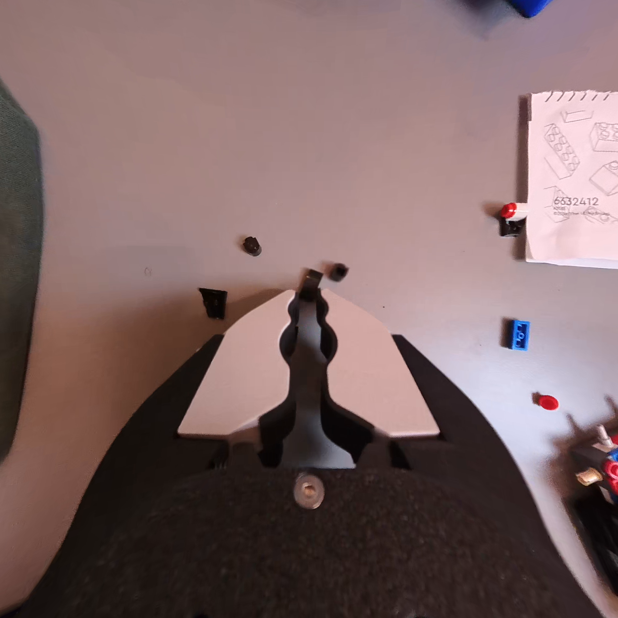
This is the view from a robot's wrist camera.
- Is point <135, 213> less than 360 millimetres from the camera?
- yes
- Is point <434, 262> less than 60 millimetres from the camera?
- no
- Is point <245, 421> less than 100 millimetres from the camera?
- yes
